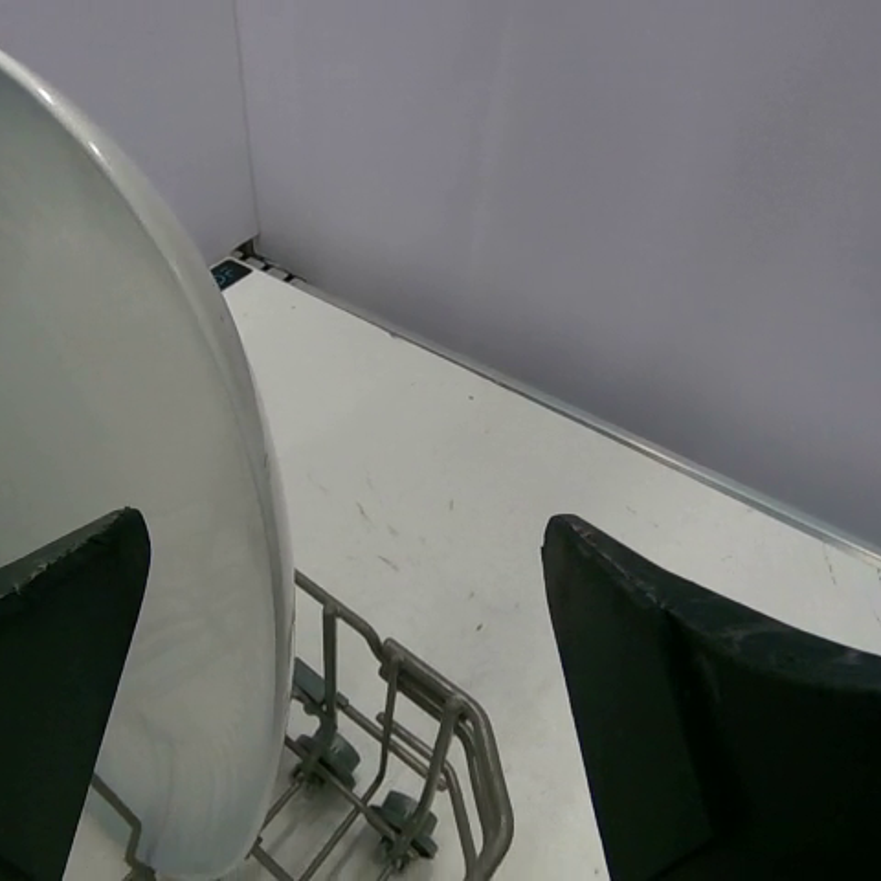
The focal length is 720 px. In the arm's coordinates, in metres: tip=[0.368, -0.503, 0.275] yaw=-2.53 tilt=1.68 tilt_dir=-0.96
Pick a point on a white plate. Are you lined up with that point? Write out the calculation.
White plate: at (54, 366)
Spot straight below the gripper: below the image
Error right in the image ≈ -0.081 m
Error up in the image ≈ 0.060 m
Image right, in the arm's axes = (cos(yaw), sin(yaw)) = (cos(-2.53), sin(-2.53)) = (-0.819, -0.574)
Image up, in the arm's axes = (-sin(yaw), cos(yaw)) = (0.574, -0.819)
Move = error right · image right + error up · image up = -0.081 · (-0.819, -0.574) + 0.060 · (0.574, -0.819) = (0.101, -0.003) m
Target = tip + move = (0.368, -0.503) + (0.101, -0.003) = (0.469, -0.506) m
Length of the move = √(0.101² + (-0.003)²) = 0.101 m
Lined up (within 0.02 m)? 0.101 ≥ 0.02, so no
